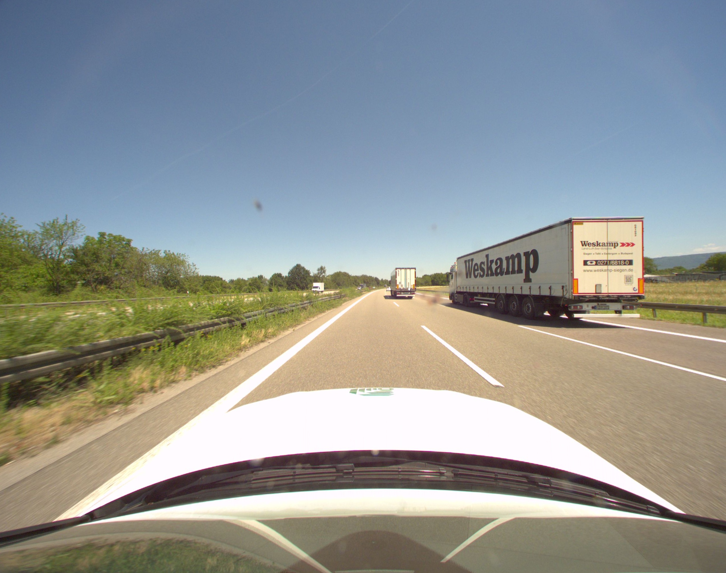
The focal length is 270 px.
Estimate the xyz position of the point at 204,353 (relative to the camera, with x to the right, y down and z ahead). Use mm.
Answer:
(-3333, 1387, 5543)

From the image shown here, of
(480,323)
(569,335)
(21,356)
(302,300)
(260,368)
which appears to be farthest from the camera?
(302,300)

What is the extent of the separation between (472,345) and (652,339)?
5381 mm

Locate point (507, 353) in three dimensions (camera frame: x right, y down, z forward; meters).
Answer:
(3.15, 1.53, 6.11)

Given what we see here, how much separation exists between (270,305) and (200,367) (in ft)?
20.9

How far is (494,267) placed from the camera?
1628 centimetres

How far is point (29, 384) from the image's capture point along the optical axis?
11.7ft

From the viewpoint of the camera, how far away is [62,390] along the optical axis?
3.63 m

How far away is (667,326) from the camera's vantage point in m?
10.0

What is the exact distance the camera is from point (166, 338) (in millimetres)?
5621

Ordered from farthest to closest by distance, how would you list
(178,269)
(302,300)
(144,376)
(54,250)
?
(178,269), (54,250), (302,300), (144,376)

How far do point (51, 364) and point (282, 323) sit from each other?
651 cm

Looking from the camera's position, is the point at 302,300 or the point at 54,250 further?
the point at 54,250

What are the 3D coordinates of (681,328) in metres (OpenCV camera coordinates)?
(10.94, 1.51, 9.47)

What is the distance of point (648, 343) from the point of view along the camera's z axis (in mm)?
7088

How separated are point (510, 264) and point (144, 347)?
1518cm

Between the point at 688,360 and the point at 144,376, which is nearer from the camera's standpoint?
the point at 144,376

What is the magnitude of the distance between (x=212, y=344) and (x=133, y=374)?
48.9 inches

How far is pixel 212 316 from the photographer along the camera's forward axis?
7.13 meters

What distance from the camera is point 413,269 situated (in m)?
33.7

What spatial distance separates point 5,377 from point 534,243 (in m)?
15.0

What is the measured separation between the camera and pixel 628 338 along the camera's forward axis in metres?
7.73
